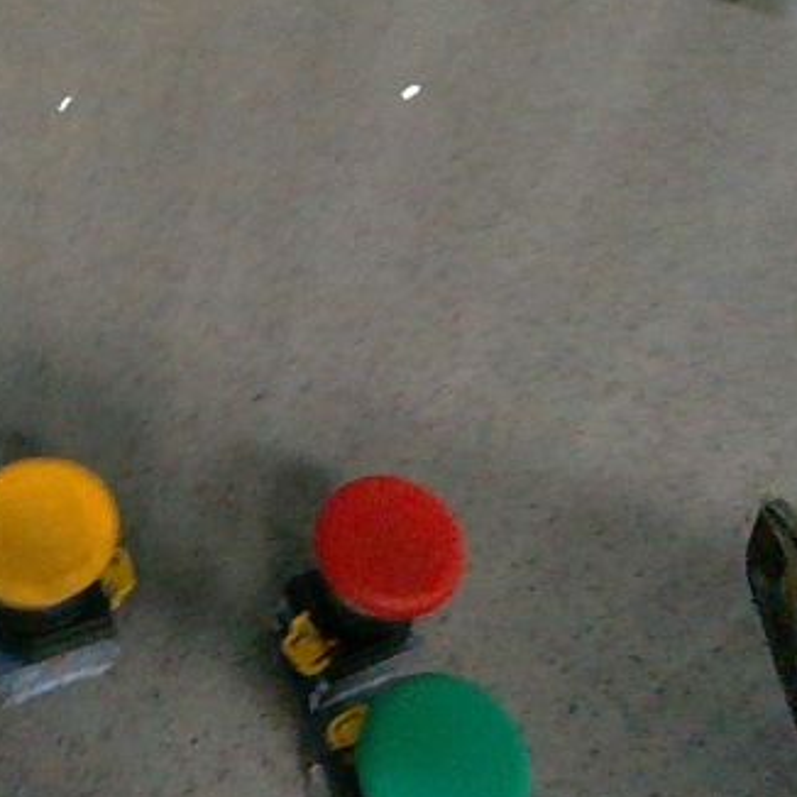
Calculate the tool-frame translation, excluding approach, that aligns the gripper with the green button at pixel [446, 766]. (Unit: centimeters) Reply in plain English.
The sideways and vertical offset from the gripper's axis to the green button at pixel [446, 766] is 3.1 cm to the right and 11.2 cm down.
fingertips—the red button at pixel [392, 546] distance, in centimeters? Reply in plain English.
Right now, the red button at pixel [392, 546] is 13.8 cm from the gripper tips.
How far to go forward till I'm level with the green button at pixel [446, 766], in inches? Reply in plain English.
The approach-axis offset between the TCP and the green button at pixel [446, 766] is 2.0 in.
